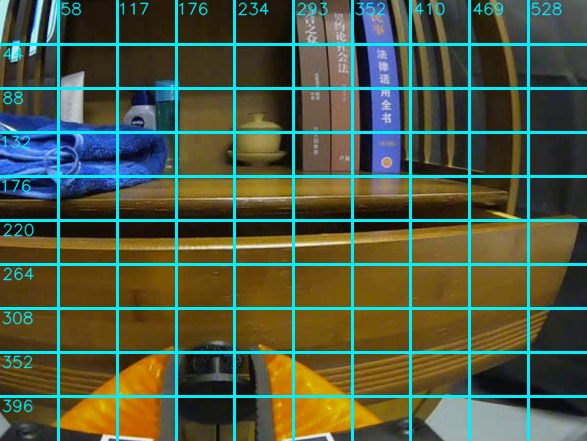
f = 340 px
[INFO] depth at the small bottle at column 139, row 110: 17.7 inches
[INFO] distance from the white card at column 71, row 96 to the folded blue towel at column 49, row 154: 11.3 inches
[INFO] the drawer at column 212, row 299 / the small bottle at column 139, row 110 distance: 16.7 inches
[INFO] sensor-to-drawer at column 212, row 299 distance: 5.8 inches
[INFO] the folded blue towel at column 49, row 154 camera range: 8.1 inches
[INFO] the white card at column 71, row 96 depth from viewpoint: 15.7 inches
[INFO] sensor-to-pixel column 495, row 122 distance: 10.9 inches
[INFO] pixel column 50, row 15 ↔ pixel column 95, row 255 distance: 22.4 inches
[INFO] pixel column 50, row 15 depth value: 14.5 inches
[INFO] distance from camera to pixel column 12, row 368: 5.1 inches
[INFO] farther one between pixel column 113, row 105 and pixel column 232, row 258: pixel column 113, row 105
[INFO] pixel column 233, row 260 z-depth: 5.8 inches
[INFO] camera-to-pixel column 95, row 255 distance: 5.2 inches
